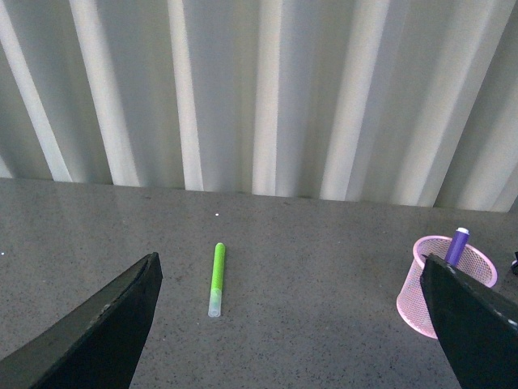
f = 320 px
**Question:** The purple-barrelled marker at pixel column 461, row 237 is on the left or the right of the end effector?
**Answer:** right

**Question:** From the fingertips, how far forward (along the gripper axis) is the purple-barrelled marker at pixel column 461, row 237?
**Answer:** 24.1 centimetres

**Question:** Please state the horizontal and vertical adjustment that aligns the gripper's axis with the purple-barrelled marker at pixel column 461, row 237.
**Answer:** 24.2 centimetres right, 16.8 centimetres down

